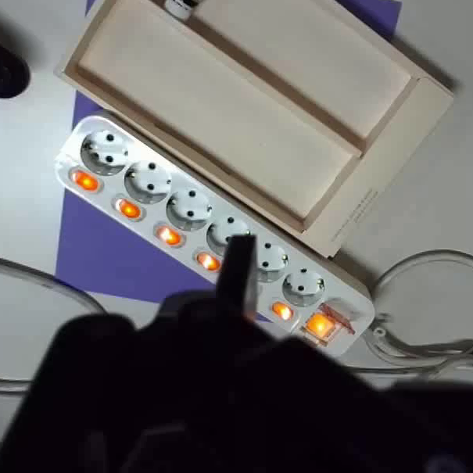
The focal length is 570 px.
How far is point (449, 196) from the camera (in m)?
0.553
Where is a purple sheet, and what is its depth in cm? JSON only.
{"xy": [110, 263], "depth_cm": 55.1}
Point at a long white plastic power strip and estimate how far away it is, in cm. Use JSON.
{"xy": [117, 170], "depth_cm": 48.9}
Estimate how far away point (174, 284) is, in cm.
56.2
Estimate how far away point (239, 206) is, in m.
0.506
